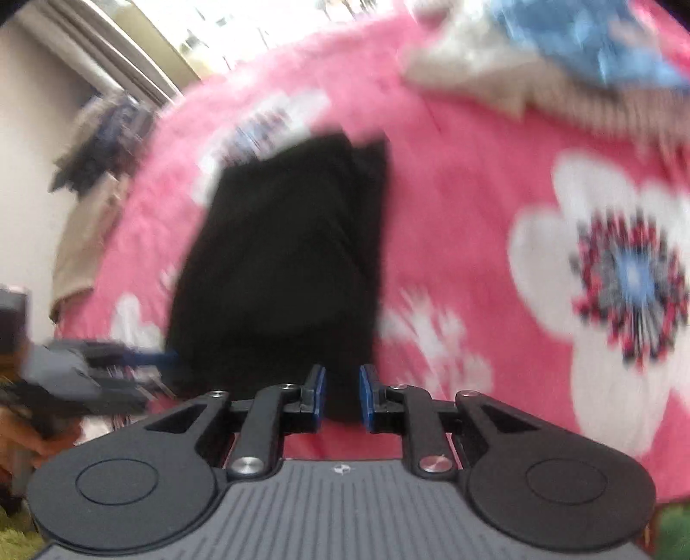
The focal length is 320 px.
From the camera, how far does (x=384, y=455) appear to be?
219mm

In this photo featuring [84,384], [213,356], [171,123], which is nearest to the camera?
[84,384]

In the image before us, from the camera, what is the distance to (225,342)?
288mm

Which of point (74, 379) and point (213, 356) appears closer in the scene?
point (74, 379)

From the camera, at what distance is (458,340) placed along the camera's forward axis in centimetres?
23.0

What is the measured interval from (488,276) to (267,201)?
236 mm

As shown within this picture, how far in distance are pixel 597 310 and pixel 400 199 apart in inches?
8.01

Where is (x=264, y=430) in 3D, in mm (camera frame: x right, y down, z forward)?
(-18, 30, 69)

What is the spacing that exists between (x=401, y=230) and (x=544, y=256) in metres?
0.128

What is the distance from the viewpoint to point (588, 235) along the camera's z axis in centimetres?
21.4

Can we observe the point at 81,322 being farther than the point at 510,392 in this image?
Yes

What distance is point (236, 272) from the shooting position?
1.026 feet

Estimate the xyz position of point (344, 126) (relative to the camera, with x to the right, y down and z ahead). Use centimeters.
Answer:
(0.0, -22.0, 37.4)

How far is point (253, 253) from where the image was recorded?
314mm

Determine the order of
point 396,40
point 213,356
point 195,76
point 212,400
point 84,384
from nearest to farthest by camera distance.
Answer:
point 212,400, point 84,384, point 213,356, point 396,40, point 195,76

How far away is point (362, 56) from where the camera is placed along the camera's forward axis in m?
0.450

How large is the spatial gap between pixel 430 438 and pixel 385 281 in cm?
21.0

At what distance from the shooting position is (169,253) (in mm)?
416

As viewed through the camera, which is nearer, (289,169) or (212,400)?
(212,400)

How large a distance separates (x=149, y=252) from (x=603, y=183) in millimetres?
599

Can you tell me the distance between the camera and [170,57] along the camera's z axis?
1.277 metres

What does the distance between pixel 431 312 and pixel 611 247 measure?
173mm

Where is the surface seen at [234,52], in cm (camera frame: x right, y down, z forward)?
(-79.1, -176.9, 173.6)
